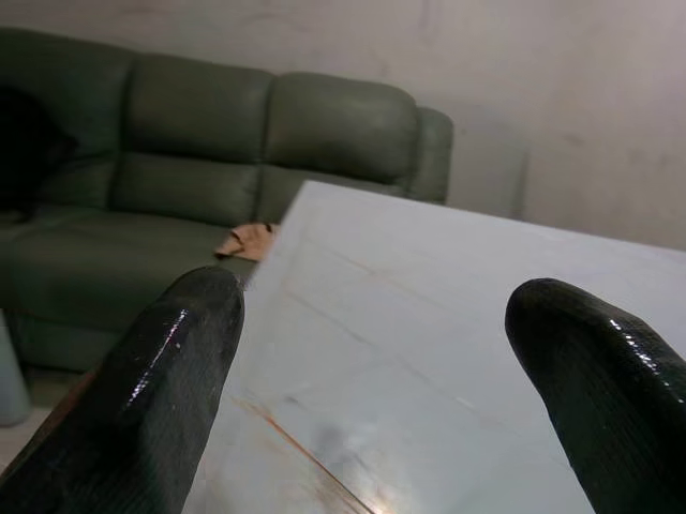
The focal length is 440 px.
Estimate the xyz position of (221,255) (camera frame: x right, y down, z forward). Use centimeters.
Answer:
(-31.0, 0.0, 107.0)

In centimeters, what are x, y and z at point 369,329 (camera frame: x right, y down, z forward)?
(1.9, 6.3, 36.8)

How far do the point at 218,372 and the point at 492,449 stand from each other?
0.758 feet

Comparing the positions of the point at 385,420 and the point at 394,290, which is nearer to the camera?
the point at 385,420

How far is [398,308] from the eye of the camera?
0.412 m

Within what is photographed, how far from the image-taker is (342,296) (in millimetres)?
416

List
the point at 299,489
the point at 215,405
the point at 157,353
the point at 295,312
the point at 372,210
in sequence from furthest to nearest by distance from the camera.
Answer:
the point at 372,210
the point at 295,312
the point at 299,489
the point at 215,405
the point at 157,353

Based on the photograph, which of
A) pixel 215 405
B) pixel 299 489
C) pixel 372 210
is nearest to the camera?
pixel 215 405

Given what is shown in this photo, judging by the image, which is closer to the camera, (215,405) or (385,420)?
(215,405)

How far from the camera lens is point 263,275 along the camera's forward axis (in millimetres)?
428

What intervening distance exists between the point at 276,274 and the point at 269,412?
0.635 feet

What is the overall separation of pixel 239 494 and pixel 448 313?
26.8 cm

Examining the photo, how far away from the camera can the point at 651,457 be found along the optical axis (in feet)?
0.197

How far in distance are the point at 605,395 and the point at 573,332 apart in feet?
0.041

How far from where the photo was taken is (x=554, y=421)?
0.085 m

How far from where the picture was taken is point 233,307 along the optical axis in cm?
9.1

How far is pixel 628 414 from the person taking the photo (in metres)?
0.064

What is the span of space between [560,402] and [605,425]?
0.044ft

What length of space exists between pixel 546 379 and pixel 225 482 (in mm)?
180

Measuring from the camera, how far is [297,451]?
9.27 inches

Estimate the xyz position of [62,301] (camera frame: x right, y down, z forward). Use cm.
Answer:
(-65.3, 10.6, 98.7)

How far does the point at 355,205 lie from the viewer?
2.627 feet

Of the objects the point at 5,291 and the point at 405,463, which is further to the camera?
the point at 5,291
